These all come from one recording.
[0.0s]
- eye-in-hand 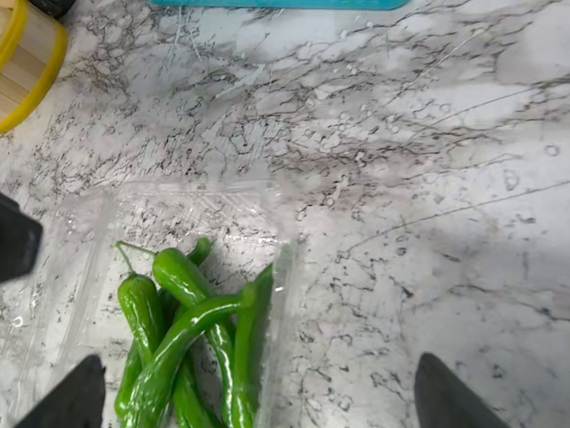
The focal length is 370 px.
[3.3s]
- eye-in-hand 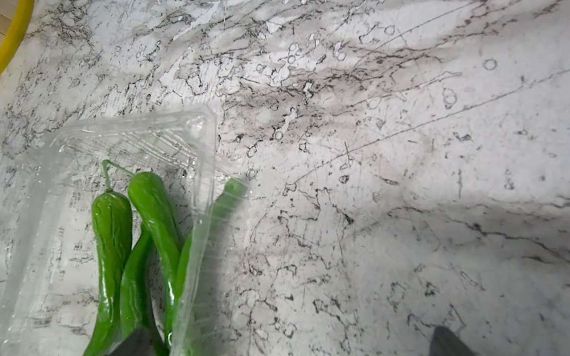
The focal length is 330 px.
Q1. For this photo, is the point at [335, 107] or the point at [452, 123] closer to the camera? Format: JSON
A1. {"result": "point at [452, 123]"}

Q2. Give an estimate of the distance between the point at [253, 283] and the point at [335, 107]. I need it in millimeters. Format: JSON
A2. {"result_mm": 101}

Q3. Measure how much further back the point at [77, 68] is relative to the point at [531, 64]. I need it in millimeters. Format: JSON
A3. {"result_mm": 182}

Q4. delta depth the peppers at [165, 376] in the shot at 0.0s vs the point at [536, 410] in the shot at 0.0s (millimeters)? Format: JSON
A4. {"result_mm": 35}

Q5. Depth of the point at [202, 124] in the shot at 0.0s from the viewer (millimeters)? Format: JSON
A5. {"result_mm": 299}

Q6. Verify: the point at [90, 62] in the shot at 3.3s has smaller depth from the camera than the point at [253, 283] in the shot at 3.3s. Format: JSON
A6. {"result": false}

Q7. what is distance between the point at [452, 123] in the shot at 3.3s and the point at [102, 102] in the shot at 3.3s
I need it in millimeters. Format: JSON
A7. {"result_mm": 278}

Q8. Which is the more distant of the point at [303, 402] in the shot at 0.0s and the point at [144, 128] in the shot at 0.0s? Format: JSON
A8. {"result": "point at [144, 128] in the shot at 0.0s"}

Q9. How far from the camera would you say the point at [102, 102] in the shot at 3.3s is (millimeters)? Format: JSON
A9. {"result_mm": 292}

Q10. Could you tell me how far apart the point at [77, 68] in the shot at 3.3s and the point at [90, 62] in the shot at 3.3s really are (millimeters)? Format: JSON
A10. {"result_mm": 19}

